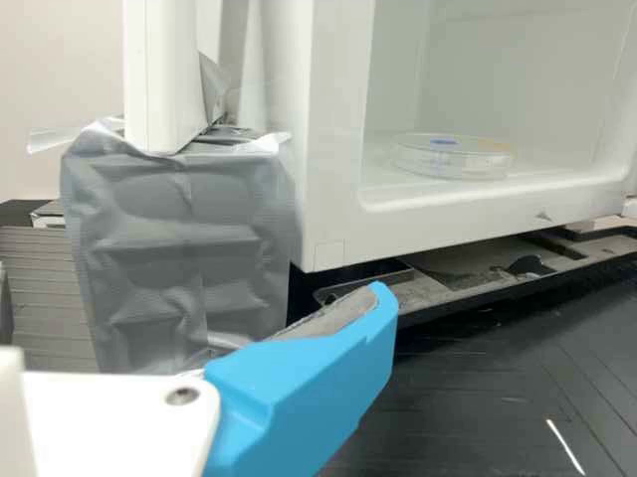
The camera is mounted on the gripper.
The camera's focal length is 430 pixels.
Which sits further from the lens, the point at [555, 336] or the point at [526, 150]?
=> The more distant is the point at [526, 150].
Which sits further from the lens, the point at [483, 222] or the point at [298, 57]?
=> The more distant is the point at [483, 222].
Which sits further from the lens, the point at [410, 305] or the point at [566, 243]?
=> The more distant is the point at [566, 243].
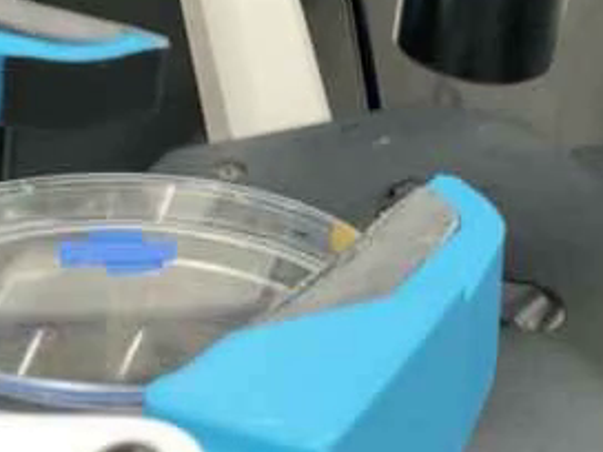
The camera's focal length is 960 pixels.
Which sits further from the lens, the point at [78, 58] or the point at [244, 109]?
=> The more distant is the point at [244, 109].
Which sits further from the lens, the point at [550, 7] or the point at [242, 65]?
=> The more distant is the point at [242, 65].
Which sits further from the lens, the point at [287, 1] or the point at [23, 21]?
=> The more distant is the point at [287, 1].
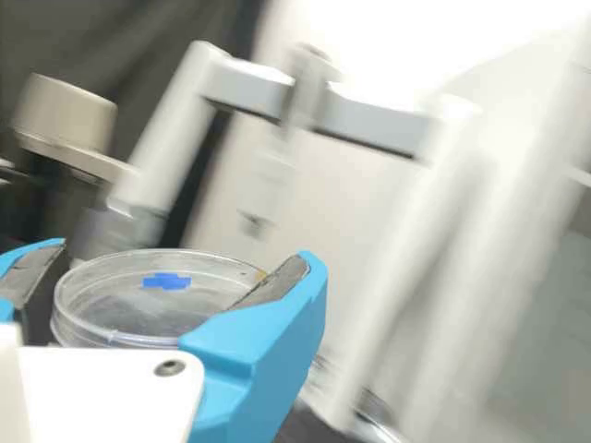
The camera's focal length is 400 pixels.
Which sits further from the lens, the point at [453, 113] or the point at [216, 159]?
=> The more distant is the point at [216, 159].
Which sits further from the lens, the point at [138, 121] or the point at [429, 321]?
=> The more distant is the point at [138, 121].
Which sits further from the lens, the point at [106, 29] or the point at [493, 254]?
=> The more distant is the point at [106, 29].
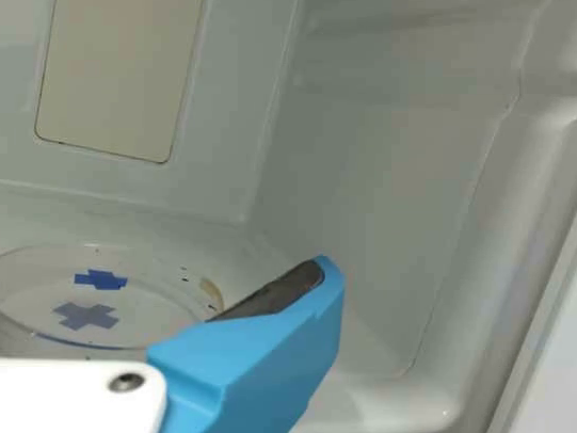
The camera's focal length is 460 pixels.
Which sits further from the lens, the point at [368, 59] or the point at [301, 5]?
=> The more distant is the point at [301, 5].
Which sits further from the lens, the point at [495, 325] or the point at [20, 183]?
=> The more distant is the point at [20, 183].
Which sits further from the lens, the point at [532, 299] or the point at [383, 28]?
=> The more distant is the point at [383, 28].
